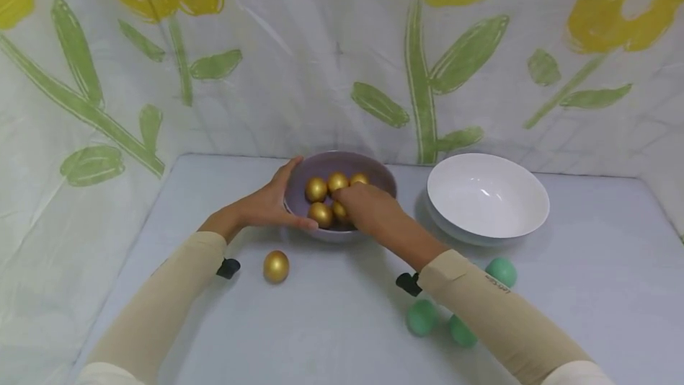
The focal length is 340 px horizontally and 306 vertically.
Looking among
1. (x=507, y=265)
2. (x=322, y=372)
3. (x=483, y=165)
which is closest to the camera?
(x=322, y=372)

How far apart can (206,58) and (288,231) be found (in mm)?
336

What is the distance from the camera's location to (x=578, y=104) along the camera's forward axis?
0.570 metres

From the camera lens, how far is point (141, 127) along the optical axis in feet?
2.004

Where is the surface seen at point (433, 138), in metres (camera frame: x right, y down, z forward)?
(0.175, -0.112, 0.671)

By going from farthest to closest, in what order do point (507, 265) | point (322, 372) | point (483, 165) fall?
point (483, 165), point (507, 265), point (322, 372)

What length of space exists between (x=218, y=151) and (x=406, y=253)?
482mm

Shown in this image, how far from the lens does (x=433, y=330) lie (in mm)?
492

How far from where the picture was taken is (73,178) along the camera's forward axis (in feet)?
1.523

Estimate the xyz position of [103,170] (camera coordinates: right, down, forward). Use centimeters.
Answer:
(-36.6, -3.6, 52.0)

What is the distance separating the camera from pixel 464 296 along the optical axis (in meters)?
0.386

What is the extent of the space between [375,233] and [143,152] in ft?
1.477

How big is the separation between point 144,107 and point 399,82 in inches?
17.41

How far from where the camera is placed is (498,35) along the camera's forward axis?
0.490 metres

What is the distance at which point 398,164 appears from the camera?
73.9cm

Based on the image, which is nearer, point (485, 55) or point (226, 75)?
point (485, 55)

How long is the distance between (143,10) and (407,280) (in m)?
0.553

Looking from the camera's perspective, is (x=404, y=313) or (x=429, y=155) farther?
(x=429, y=155)

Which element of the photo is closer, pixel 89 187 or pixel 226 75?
pixel 89 187

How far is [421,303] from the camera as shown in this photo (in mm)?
503

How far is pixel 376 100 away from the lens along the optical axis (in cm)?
60.4

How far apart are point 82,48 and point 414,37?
0.460 m

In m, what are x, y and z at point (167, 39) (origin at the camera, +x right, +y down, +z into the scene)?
(-0.253, -0.245, 0.512)
